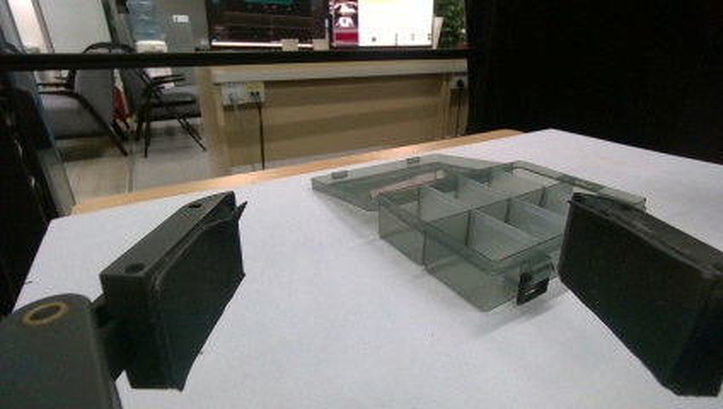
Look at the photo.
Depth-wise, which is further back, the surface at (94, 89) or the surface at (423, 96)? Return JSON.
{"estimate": "surface at (94, 89)"}

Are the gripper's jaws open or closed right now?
The gripper is open, with a wide gap between its two black jaws.

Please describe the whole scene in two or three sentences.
Two dark gripper fingers reach over a white tabletop, with a see-through grey plastic organizer sitting beyond them. Behind the table is an indoor room with dark chairs, a wooden desk with wall sockets on its side, and lit screens above it.

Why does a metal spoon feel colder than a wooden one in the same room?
Metal conducts heat away from your hand faster than wood does, so it feels colder even at the same temperature.

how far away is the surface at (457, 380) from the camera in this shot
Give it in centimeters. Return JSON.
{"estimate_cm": 19.3}

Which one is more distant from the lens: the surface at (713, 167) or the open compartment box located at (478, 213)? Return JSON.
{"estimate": "surface at (713, 167)"}

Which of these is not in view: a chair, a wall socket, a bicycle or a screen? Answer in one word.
Bicycle

